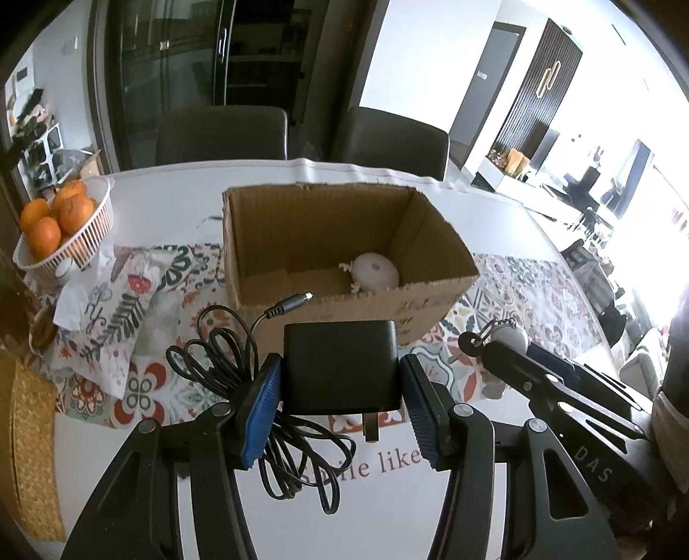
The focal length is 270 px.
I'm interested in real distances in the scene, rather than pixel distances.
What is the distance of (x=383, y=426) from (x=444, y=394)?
22.9 centimetres

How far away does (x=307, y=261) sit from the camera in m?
0.361

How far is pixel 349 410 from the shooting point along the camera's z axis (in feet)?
0.342

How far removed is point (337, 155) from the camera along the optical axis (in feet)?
2.534

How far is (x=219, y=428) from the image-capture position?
66mm

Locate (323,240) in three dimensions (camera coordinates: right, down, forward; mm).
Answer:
(-23, -68, 337)

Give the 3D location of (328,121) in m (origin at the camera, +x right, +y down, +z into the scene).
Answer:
(-0.080, -1.062, 1.395)

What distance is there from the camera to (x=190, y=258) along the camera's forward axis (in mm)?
359

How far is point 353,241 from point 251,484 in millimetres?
327

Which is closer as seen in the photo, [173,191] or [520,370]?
[520,370]

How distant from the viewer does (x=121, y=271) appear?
0.819ft

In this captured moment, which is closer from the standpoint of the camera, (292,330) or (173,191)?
(292,330)

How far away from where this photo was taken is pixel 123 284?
0.247m

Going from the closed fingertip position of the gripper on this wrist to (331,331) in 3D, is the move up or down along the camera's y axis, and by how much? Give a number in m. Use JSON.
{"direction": "up", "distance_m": 0.018}

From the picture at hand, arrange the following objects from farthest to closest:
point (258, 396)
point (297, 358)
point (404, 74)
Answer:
point (404, 74) > point (297, 358) > point (258, 396)

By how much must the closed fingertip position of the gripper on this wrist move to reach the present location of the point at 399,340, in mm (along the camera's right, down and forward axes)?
(73, 25, 192)

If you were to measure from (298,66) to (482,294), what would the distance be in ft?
5.206

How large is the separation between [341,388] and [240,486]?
0.720 ft

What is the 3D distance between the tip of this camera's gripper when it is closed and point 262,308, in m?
0.069

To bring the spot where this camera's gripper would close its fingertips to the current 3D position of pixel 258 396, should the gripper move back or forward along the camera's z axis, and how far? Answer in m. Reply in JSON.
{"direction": "back", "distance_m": 0.046}

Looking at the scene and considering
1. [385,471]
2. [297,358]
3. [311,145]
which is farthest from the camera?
[311,145]

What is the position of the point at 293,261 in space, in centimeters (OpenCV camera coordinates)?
(-6.6, -4.2, 35.3)

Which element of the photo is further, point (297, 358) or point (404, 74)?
point (404, 74)

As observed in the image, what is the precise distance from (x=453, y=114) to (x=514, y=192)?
1470 millimetres

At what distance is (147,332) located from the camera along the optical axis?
278 millimetres

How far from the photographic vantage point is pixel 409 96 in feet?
3.670

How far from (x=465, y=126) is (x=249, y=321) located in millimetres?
3843
